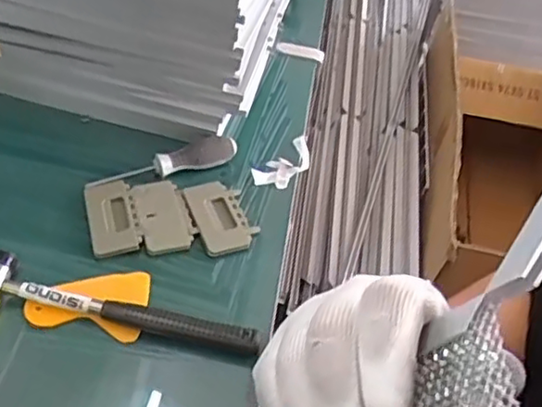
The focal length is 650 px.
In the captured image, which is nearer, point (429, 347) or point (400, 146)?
point (429, 347)

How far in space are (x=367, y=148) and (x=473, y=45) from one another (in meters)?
0.772

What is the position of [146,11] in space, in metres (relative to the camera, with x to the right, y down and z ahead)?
(-0.115, -0.177, 0.598)

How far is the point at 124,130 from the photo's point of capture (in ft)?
2.358

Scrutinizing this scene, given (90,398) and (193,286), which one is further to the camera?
(90,398)

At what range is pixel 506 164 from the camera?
110.0cm

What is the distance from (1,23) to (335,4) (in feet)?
2.186

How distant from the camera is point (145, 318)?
1.733ft

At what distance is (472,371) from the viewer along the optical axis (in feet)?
0.751

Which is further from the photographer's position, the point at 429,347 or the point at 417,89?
the point at 417,89

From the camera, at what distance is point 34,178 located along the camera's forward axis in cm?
79.2

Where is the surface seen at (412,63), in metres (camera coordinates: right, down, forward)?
(0.241, -0.239, 1.143)

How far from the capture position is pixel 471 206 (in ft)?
3.630

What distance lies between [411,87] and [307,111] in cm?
19.2

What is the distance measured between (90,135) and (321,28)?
57.6 centimetres

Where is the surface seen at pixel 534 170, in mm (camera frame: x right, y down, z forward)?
(428, -54, 1101)

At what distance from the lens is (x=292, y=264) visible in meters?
0.787

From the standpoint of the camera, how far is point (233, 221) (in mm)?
626

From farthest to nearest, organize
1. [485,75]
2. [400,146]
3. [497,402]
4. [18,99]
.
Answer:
[485,75] → [400,146] → [18,99] → [497,402]

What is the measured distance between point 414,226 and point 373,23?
423mm

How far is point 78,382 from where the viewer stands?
3.273 feet

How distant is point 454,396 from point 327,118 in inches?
31.07

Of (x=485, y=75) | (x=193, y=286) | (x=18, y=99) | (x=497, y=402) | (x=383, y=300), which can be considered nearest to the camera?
(x=497, y=402)
